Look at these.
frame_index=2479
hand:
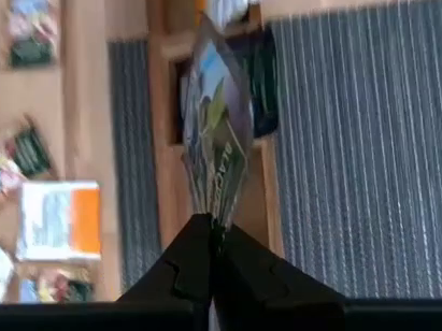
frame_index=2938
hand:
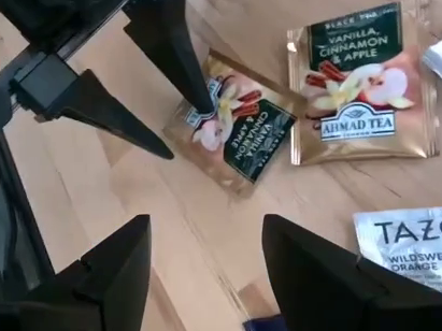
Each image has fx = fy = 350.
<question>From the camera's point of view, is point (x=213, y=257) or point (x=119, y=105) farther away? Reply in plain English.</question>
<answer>Point (x=213, y=257) is the more distant one.</answer>
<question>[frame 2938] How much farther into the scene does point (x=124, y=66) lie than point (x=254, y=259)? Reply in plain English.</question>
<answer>It's 7.2 cm farther away.</answer>
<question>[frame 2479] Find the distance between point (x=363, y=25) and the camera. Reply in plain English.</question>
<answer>28.1 cm, roughly.</answer>
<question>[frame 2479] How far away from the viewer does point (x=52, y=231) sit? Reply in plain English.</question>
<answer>It's roughly 28.0 cm from the lens.</answer>
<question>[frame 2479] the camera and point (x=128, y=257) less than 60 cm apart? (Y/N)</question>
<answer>Y</answer>
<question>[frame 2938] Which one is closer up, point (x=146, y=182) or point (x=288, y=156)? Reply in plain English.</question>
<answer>Point (x=288, y=156) sits closer.</answer>
